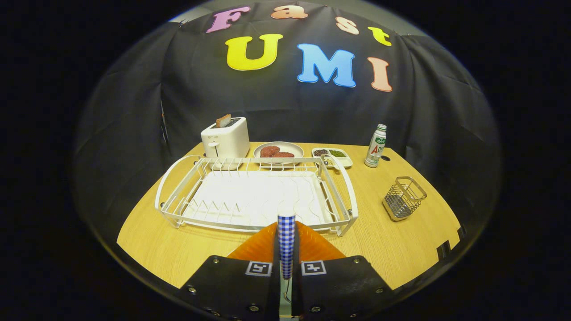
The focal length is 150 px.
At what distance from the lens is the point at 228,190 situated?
384mm

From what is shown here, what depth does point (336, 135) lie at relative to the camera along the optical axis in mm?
803

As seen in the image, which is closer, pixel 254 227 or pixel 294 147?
pixel 254 227

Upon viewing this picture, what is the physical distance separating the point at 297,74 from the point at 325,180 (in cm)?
63.2

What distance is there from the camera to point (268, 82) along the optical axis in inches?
24.76

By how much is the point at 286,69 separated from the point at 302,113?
0.975ft

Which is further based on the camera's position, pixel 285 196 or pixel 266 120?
pixel 266 120

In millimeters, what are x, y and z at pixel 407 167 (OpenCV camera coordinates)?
(559, 9, 520)

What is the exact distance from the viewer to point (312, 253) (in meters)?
0.087

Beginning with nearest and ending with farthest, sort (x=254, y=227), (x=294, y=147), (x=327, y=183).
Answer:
(x=254, y=227), (x=327, y=183), (x=294, y=147)

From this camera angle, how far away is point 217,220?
0.292m

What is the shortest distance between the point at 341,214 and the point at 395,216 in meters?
0.154

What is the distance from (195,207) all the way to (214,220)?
0.267 feet

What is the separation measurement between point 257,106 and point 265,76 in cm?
19.2

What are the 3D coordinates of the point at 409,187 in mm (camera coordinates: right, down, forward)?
(437, 90, 392)

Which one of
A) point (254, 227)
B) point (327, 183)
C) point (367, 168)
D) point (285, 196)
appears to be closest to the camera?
point (254, 227)

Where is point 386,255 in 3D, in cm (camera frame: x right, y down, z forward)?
(20.9, 22.1, 20.1)

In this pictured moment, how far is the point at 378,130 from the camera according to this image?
0.457 meters

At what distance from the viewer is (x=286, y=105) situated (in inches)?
27.46

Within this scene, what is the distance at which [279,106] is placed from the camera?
698 mm

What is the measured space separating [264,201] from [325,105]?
2.140ft

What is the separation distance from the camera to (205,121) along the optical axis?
2.217 feet

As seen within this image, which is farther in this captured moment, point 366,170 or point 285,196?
point 366,170
